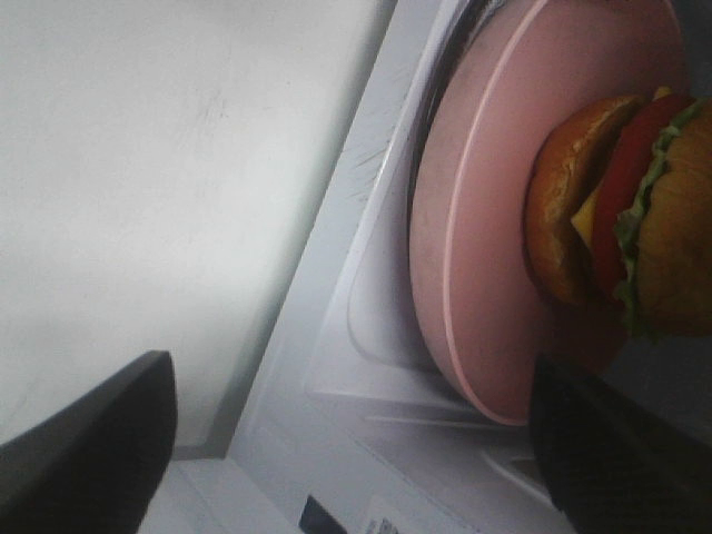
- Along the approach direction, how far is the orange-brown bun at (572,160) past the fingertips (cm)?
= 14
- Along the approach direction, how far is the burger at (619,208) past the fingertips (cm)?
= 12
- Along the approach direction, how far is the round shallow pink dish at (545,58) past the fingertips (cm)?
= 16
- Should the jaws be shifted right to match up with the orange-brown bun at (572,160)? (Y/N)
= Y
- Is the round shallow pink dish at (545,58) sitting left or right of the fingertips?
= right
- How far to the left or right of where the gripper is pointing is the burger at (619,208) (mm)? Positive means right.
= 110
